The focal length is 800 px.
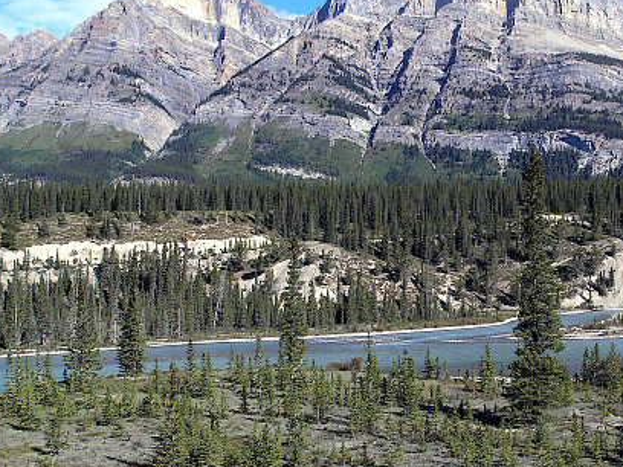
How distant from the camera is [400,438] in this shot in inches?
1943

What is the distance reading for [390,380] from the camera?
6556cm

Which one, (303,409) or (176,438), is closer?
(176,438)

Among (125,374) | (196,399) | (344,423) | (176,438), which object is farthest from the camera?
(125,374)

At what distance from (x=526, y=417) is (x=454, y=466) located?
12.0 m

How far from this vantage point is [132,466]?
43.8 meters

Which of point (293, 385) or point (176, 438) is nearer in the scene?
point (176, 438)

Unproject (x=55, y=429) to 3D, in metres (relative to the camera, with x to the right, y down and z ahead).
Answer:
(-13.91, 10.94, 46.39)

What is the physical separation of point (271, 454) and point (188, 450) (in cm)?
526

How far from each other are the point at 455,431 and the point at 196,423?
15.6 m

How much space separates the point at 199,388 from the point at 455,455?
2817cm

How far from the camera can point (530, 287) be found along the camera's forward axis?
58.5 metres

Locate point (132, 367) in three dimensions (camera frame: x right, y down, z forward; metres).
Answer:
(-17.48, 13.44, 82.42)

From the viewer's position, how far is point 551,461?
131 feet

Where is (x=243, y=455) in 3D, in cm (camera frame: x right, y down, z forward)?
(-349, 1184, 4301)

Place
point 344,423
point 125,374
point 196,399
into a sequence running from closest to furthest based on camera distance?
point 344,423
point 196,399
point 125,374

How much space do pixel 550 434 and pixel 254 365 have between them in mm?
37920

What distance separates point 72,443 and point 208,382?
49.3ft

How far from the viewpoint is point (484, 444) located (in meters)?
43.6

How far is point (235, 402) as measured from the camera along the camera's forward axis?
66.9 meters

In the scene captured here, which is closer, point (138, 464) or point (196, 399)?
point (138, 464)

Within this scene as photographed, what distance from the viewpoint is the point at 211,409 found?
180ft

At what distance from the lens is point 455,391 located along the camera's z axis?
6954 cm
